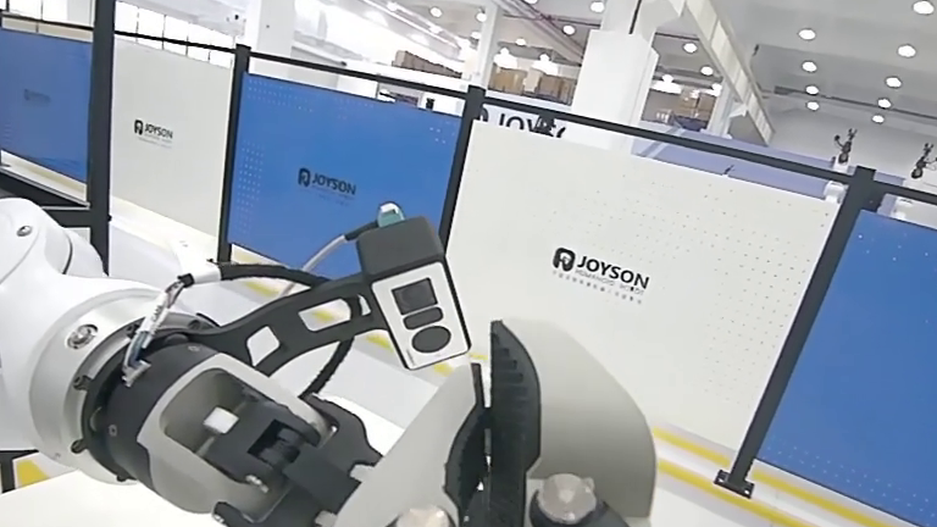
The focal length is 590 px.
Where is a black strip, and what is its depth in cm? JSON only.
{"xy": [865, 194], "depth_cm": 166.4}
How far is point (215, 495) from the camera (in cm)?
18.7
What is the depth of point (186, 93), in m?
2.536
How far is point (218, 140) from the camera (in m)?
2.547
